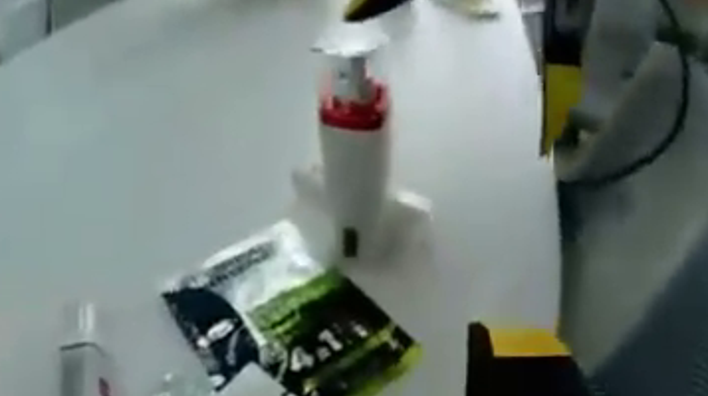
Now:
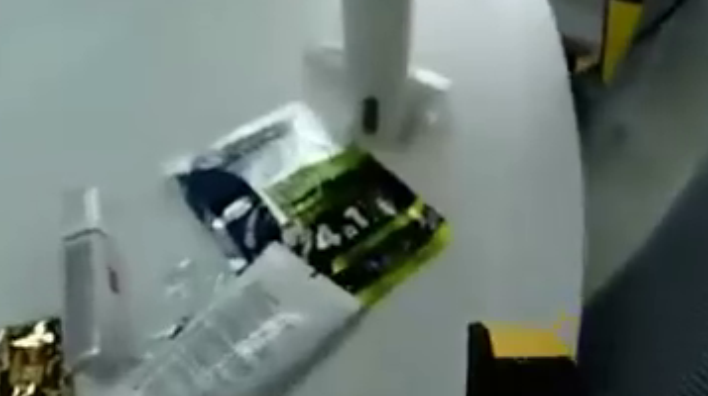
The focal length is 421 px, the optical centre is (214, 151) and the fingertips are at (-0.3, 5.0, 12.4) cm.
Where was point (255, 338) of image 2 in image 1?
out of view
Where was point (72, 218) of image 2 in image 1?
[68, 329]
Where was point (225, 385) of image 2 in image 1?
out of view
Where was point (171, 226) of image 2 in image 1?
[159, 341]
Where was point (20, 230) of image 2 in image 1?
[21, 330]
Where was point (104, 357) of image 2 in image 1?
out of view
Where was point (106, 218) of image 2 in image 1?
[99, 332]
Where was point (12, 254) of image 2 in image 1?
[13, 351]
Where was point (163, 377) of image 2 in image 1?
out of view
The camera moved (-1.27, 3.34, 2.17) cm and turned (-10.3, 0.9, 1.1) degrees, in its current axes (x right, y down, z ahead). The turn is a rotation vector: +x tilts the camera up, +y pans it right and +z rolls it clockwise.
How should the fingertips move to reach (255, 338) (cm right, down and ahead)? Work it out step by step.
In image 1: out of view, so can't triangulate
Depth by eye ≈ 18.1 cm
Right of the camera ≈ 1.9 cm
Down from the camera ≈ 8.7 cm
From the fingertips = (right, down, depth) - fingertips = (1.9, 8.7, 18.1) - (-0.3, 5.0, 12.4) = (2.2, 3.7, 5.7) cm
Between the fingers? no
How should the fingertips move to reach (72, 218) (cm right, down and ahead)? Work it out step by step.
In image 1: (68, 329)
Lens distortion: too large to triangulate
Depth by eye ≈ 25.2 cm
Right of the camera ≈ -8.9 cm
Down from the camera ≈ 4.3 cm
From the fingertips = (right, down, depth) - fingertips = (-8.9, 4.3, 25.2) - (-0.3, 5.0, 12.4) = (-8.6, -0.7, 12.8) cm
Between the fingers? no
